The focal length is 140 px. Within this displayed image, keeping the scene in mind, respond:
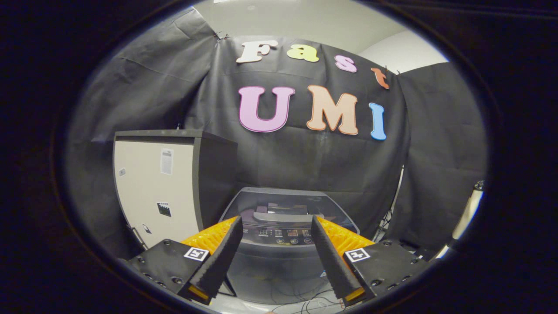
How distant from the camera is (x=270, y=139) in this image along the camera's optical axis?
73.0cm

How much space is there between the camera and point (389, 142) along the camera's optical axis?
779 millimetres

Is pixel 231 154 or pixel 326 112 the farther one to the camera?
pixel 326 112

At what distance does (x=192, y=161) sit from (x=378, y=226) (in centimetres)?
130.1

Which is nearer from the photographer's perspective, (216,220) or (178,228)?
(178,228)

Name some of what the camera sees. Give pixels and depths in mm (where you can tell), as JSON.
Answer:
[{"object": "tall beige cabinet", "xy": [152, 192]}, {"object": "control panel", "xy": [285, 238], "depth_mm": 293}, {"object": "grey top-loading washing machine", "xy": [279, 257]}, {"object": "white pole", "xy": [468, 213]}]

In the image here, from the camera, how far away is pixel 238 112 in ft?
2.332

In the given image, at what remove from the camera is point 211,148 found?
11.82 inches

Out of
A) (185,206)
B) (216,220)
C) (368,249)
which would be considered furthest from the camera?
(216,220)

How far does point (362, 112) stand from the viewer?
742mm

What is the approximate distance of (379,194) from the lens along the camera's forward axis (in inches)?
31.41

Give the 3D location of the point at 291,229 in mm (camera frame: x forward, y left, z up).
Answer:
(333, -26, -197)

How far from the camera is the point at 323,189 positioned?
77.4cm

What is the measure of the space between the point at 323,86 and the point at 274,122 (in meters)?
0.391

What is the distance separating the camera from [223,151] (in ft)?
1.284

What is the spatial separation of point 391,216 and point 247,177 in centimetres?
121.2

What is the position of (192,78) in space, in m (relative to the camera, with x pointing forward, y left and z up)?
(0.576, 0.534, 0.578)

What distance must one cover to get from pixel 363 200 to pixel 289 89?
892 millimetres
